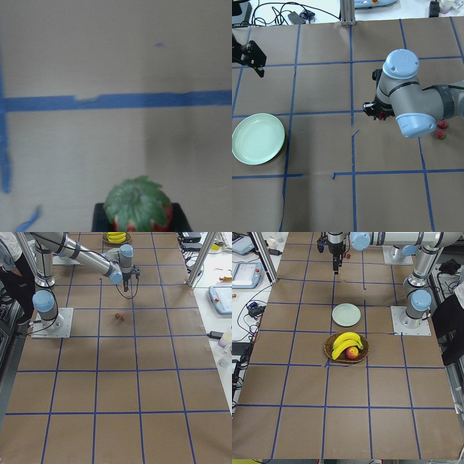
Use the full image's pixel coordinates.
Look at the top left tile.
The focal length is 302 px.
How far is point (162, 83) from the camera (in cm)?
19.9
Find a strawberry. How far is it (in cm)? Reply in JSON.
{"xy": [138, 214], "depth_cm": 12.5}
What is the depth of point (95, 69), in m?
0.20
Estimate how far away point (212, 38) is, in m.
0.19
